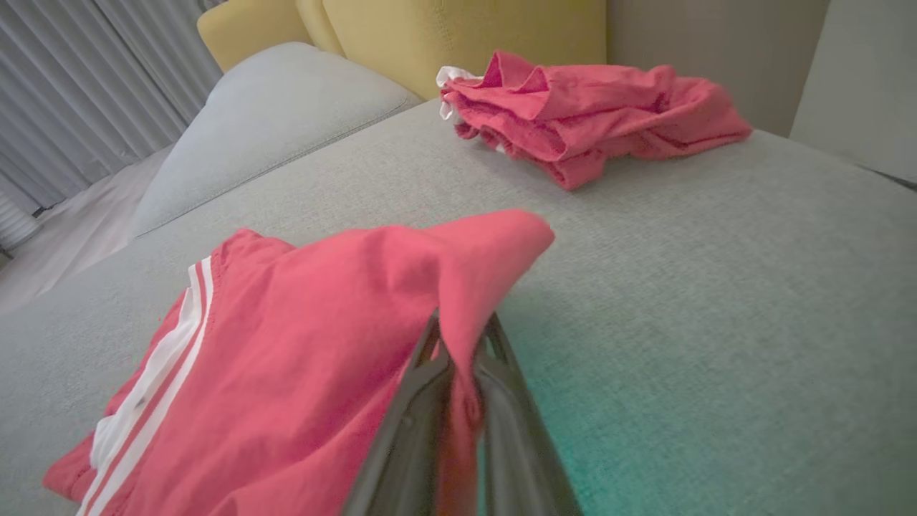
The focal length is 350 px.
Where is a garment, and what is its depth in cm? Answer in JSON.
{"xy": [568, 117], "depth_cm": 19.1}
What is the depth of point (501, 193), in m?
0.233
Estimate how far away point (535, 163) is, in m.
0.237
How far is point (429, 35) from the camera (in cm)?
53.4
